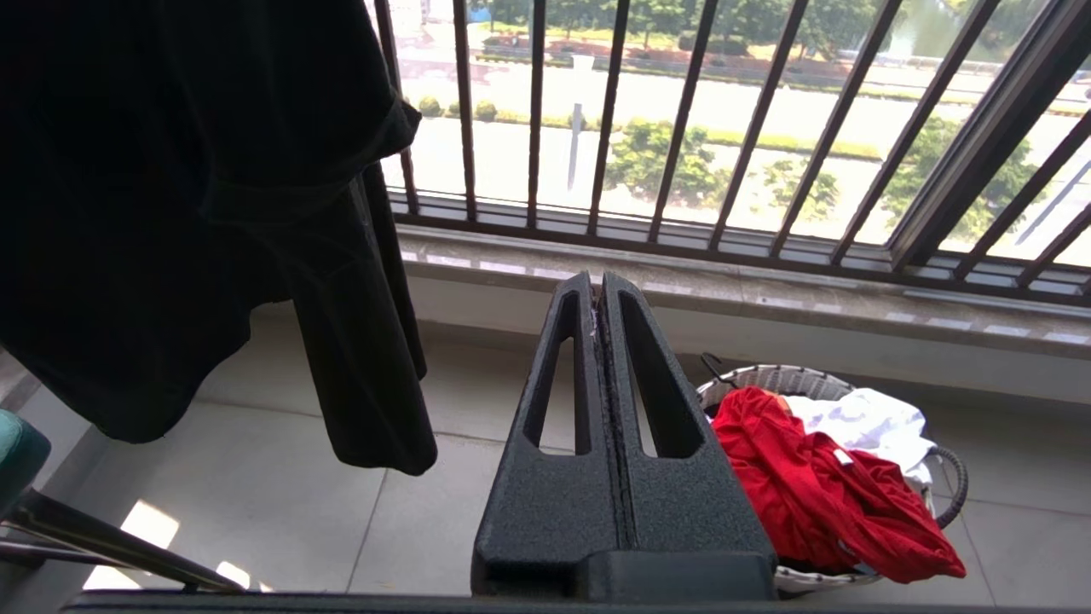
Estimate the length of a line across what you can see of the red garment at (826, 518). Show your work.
Physical size ≈ 17.8 cm
Opposite edges: (803, 560), (864, 452)
Apparent size = √((864 − 803)² + (560 − 452)²) = 124 px
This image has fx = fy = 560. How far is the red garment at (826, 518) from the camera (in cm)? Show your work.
Depth = focal length × physical size / apparent size = 560 × 17.8 / 124 = 80.4 cm
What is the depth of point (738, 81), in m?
0.923
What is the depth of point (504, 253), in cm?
120.6
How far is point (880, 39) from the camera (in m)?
0.836
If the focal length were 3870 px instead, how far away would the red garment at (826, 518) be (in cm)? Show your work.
Depth = focal length × physical size / apparent size = 3870 × 17.8 / 124 = 555.5 cm
